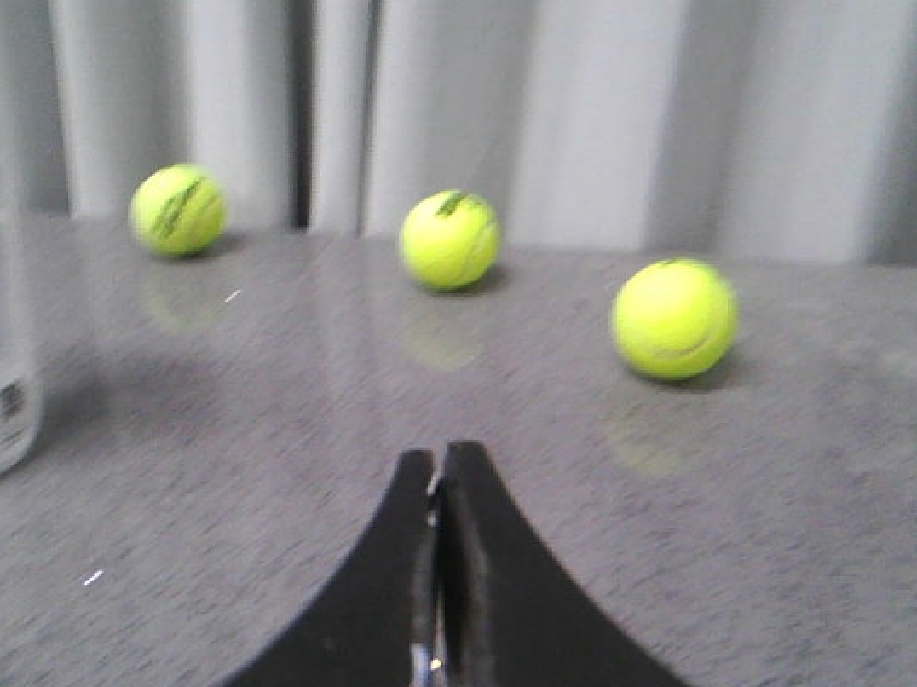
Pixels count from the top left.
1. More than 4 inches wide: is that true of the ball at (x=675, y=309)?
No
